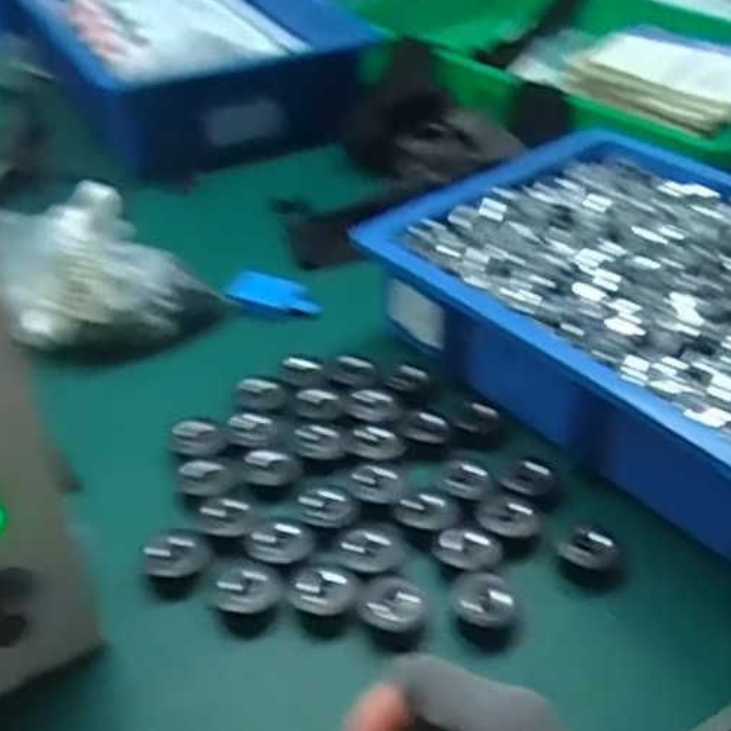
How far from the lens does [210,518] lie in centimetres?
53.7

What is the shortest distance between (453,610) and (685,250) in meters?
0.32

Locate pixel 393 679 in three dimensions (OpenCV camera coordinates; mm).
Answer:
(12, 135, 372)

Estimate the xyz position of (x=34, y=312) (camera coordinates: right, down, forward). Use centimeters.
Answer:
(-25.2, -4.0, 66.3)

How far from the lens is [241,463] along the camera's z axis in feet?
1.88

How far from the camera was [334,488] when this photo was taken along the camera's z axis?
55.4 centimetres

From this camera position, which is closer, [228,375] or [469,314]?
[469,314]

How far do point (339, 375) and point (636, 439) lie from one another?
0.22 meters

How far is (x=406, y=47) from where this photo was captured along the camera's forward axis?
3.169ft

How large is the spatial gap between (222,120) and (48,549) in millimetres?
602

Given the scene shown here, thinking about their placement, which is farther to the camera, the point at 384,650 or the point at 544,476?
the point at 544,476

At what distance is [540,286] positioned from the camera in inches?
24.35

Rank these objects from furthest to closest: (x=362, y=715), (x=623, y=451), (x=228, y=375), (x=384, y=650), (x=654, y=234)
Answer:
(x=228, y=375) > (x=654, y=234) > (x=623, y=451) > (x=384, y=650) > (x=362, y=715)

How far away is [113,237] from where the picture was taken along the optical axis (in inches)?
26.08

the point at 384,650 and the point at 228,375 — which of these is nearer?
the point at 384,650

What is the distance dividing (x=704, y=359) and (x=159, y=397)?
41.6 centimetres

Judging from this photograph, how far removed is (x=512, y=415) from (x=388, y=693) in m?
0.29

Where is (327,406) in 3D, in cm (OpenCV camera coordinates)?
(-2.7, 2.9, 62.2)

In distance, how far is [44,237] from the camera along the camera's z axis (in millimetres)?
648

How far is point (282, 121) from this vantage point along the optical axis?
3.094ft

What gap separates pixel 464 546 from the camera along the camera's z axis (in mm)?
522

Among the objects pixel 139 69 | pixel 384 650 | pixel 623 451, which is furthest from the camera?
pixel 139 69

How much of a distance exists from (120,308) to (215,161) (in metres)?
0.32
